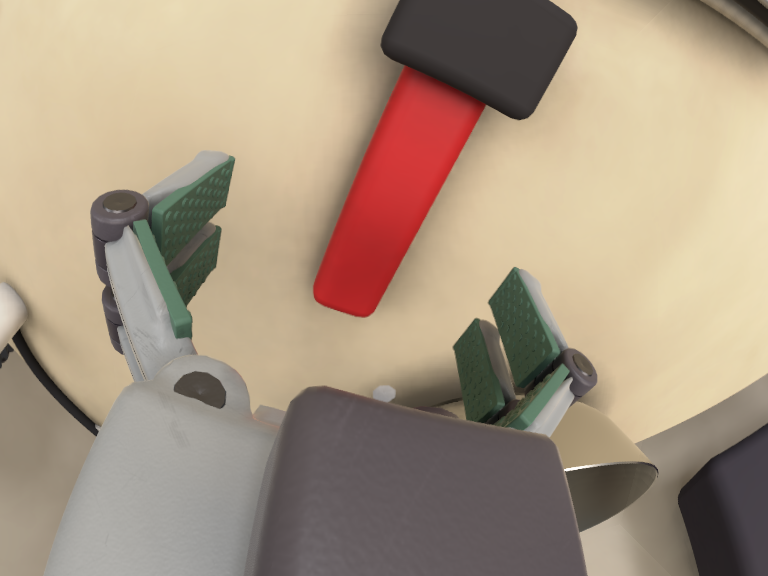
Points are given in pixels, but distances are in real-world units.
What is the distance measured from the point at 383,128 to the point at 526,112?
0.224ft

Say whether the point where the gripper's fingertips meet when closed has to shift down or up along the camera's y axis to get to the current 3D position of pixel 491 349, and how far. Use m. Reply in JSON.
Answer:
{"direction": "down", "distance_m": 0.034}

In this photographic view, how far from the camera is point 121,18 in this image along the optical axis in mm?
124

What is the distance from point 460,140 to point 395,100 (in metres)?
0.037

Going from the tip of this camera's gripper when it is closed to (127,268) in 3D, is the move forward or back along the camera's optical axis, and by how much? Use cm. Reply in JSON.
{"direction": "back", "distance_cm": 7.5}

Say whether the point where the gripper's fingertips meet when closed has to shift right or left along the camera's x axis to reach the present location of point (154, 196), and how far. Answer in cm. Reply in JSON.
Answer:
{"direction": "left", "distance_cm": 5.1}

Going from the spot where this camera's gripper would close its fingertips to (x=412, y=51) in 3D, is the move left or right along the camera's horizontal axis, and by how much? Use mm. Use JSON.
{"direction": "right", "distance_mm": 21}

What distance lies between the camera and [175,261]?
10.1 centimetres

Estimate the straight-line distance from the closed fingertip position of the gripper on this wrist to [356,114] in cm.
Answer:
9.5

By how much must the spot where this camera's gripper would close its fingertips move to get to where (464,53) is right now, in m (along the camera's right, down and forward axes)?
(0.042, -0.085, -0.019)

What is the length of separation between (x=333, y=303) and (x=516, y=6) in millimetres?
191

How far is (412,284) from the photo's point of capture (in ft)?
0.803

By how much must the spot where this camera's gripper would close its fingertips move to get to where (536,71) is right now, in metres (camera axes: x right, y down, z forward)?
(0.074, -0.082, -0.017)

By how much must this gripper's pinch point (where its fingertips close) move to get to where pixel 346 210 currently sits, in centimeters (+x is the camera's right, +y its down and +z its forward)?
(-1.1, -3.3, 5.1)

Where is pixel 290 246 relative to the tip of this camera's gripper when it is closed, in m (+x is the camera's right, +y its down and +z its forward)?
(-0.053, -0.018, 0.091)

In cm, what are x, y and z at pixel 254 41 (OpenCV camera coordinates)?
(-7.0, -13.3, 14.7)

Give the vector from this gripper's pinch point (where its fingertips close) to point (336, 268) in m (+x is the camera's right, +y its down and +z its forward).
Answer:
(-0.018, -0.002, 0.069)

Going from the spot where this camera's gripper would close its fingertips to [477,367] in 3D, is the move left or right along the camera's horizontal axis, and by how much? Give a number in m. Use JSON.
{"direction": "right", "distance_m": 0.047}

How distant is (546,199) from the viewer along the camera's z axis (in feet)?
0.663

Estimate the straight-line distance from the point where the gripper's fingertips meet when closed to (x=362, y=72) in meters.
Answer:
0.108
